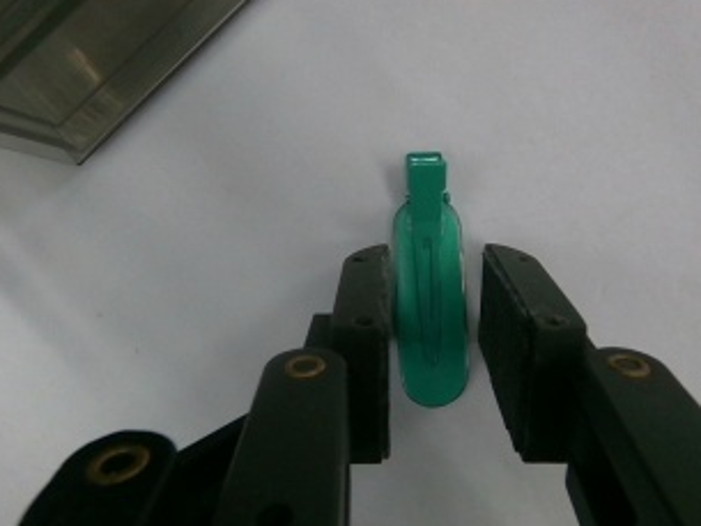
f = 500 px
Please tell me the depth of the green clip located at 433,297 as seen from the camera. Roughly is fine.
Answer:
From where the picture was taken, the green clip located at 433,297 is about 4 in away.
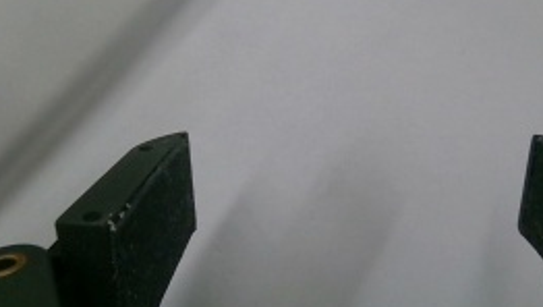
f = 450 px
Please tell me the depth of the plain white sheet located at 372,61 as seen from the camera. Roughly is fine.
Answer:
From where the picture was taken, the plain white sheet located at 372,61 is about 6 in away.
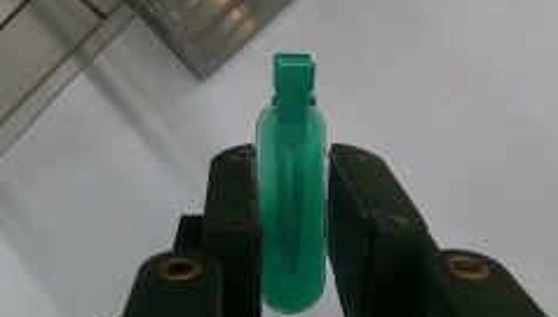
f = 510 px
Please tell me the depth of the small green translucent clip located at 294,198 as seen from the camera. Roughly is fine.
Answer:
From where the picture was taken, the small green translucent clip located at 294,198 is about 4 in away.
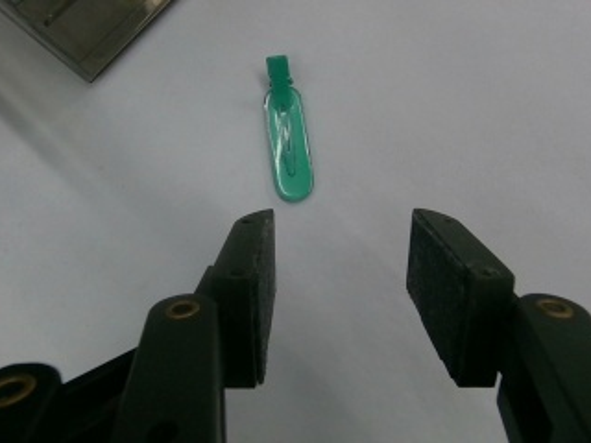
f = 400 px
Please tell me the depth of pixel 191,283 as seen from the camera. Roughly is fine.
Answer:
From where the picture was taken, pixel 191,283 is about 6 in away.
